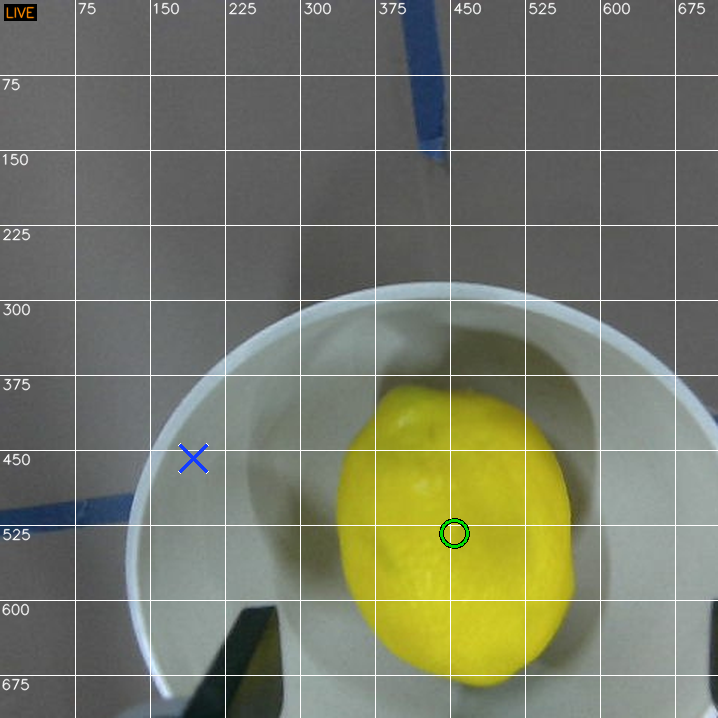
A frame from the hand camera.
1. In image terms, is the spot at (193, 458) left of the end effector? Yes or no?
Yes
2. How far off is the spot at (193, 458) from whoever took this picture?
17.6cm
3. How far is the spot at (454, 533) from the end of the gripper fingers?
2.8cm
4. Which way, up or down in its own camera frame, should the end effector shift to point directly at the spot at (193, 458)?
Up
